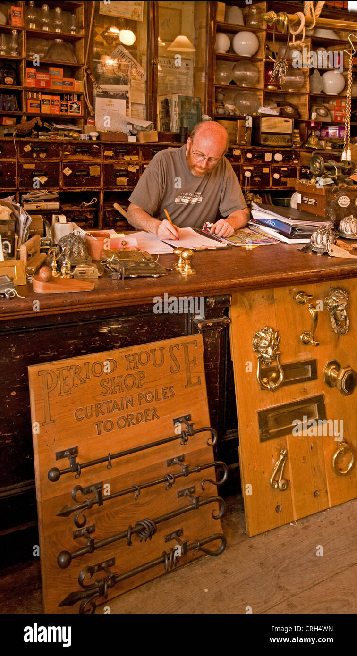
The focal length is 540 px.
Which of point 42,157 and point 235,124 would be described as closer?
point 42,157

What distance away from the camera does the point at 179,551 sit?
1662mm

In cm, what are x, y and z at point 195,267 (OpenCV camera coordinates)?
(6, -22, 193)

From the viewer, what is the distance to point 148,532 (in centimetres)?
156

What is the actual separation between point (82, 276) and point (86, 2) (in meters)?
3.54

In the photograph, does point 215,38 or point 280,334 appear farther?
point 215,38

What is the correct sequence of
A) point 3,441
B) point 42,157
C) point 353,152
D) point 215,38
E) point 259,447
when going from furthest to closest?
1. point 215,38
2. point 42,157
3. point 353,152
4. point 259,447
5. point 3,441

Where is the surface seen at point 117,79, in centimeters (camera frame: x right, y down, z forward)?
(-52, -215, 468)

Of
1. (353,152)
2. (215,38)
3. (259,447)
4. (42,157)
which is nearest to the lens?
(259,447)

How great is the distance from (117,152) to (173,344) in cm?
296

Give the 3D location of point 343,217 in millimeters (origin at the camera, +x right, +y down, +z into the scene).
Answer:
(746, -499, 2449)

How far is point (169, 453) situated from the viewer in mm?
1712

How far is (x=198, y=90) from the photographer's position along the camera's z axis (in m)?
5.05

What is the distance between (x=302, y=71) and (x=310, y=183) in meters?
3.52

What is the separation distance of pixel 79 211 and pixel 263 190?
1.90m

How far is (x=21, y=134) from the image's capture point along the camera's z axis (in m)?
3.87

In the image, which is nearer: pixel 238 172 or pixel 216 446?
pixel 216 446

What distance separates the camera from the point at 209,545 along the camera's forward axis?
1.82 metres

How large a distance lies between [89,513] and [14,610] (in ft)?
1.16

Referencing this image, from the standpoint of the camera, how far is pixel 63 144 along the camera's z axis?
4039 mm

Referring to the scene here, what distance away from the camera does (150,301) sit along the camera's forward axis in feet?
5.41

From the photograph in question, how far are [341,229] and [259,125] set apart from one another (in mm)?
2889

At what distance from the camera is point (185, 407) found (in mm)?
1753
